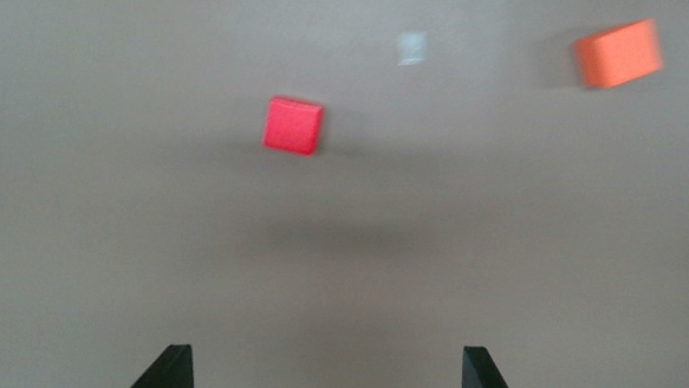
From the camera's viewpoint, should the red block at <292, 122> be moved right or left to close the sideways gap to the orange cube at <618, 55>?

Right

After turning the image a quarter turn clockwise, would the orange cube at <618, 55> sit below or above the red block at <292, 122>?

Below

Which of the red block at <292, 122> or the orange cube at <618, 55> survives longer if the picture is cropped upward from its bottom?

The orange cube

